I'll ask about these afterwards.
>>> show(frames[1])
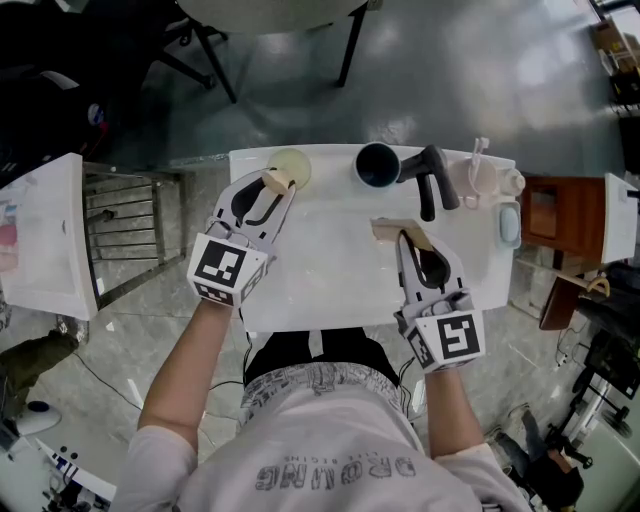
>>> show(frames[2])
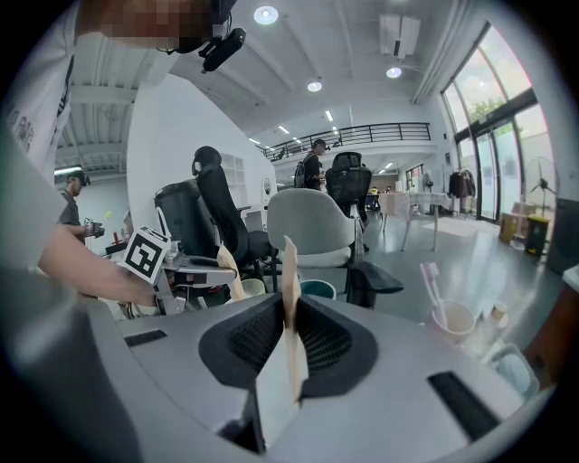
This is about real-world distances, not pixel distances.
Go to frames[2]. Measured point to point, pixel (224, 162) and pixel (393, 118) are 605.9 cm apart.
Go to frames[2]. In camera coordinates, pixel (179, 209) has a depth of 97.5 cm.
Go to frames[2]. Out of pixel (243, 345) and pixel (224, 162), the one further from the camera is pixel (224, 162).
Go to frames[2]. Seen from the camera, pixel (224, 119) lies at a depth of 255.6 cm.
